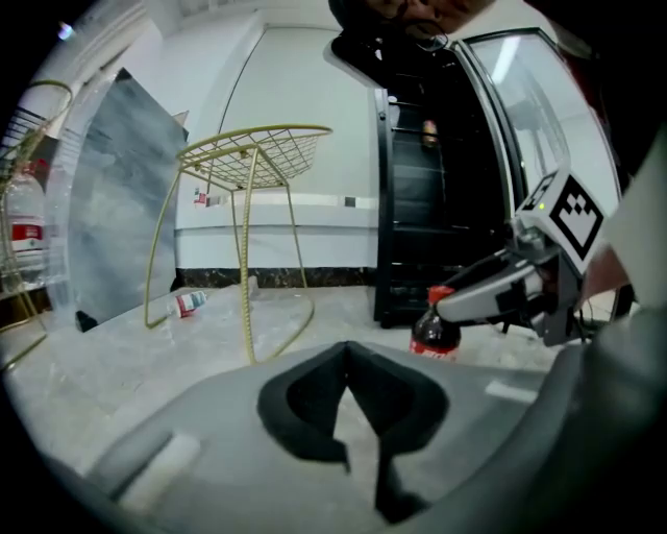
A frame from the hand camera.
Prompt: Would pixel (412,359) be more than 0.04 metres from the camera in this shot? Write 1 for yes and 0 for no.
Response: 1

Prompt: camera to pixel (324,298) distance pls
In metres, please.
Response: 0.566

Prompt: Range to pixel (356,294) (metres)?
Response: 0.620

Prompt: For this image, determine the depth of pixel (199,274). In metres, please.
Response: 0.585

Prompt: Find out if pixel (253,170) is farther than 0.46 metres from the camera
Write 1 for yes and 0 for no.
Response: 0

Prompt: Less than 0.24 metres between the lens and pixel (463,302)? Write 1 for yes and 0 for no.
Response: 1

Prompt: Pixel (200,273) — depth (metres)?
Response: 0.586

